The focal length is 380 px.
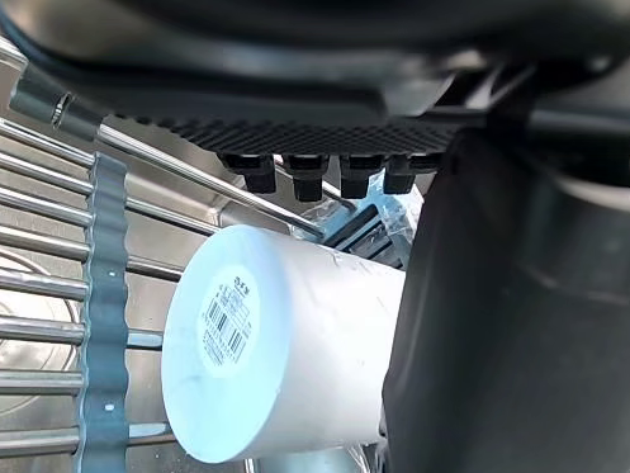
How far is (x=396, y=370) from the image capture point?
6.6 centimetres

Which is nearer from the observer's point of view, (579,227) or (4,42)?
(579,227)

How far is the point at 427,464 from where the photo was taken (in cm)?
5.8

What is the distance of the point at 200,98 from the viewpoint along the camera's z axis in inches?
2.19

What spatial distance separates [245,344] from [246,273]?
0.023 m

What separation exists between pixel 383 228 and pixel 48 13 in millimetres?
209

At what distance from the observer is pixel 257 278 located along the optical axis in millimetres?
123

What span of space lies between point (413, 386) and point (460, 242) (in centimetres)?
2.5

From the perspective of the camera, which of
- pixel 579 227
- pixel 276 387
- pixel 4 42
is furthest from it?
pixel 4 42

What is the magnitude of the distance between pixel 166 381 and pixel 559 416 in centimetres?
13.5

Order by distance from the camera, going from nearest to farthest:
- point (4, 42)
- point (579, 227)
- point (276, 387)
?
point (579, 227), point (276, 387), point (4, 42)

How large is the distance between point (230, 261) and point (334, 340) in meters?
0.047

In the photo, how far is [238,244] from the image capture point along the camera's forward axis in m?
0.133

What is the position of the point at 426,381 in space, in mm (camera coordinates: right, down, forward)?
(17, 22, 57)

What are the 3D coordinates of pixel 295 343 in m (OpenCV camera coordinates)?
(-0.005, 0.031, 0.108)

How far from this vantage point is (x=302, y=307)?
112mm

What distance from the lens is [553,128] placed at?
0.046 m

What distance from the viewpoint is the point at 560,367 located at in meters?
0.046

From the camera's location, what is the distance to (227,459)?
0.109m

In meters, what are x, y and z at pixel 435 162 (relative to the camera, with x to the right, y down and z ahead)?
(0.035, -0.021, 0.110)

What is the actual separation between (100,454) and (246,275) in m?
0.074
